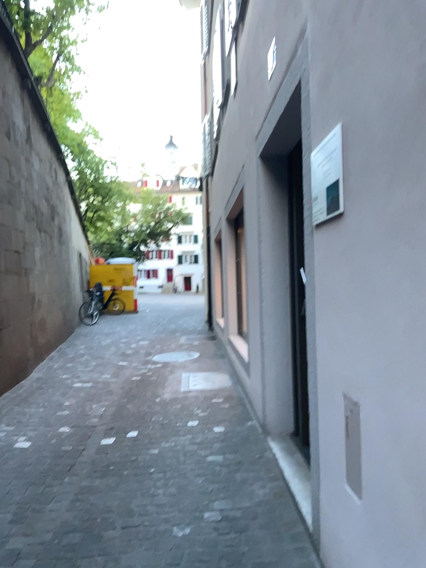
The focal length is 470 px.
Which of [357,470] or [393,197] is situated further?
[357,470]

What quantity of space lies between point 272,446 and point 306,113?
2.39 m

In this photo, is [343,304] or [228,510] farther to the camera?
[228,510]

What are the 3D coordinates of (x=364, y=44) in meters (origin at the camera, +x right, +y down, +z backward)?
(0.42, -0.65, -1.33)

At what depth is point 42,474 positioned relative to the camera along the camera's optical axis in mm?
3148

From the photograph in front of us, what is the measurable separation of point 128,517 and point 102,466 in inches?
30.3

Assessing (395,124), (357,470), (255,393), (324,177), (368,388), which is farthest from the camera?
(255,393)

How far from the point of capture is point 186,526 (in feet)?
7.95

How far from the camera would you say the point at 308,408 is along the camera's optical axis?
2.02 m

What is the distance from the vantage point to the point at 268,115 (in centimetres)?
261

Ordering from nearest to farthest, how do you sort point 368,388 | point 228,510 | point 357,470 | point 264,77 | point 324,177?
point 368,388, point 357,470, point 324,177, point 228,510, point 264,77

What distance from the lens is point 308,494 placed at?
214cm

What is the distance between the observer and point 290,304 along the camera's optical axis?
341cm

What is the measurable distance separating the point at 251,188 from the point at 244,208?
0.98ft

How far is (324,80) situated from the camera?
1.71 m

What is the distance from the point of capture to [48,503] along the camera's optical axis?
9.03ft

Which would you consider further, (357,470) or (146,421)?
(146,421)

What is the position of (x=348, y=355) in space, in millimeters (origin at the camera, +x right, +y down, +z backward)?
(439, 248, -1528)

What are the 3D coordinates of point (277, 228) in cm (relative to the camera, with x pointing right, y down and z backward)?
(48, -36, -350)

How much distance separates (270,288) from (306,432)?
3.60 feet

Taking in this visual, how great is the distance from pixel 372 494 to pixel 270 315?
2263mm

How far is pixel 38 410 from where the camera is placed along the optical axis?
15.1 feet

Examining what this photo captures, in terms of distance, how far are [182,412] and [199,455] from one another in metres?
1.07
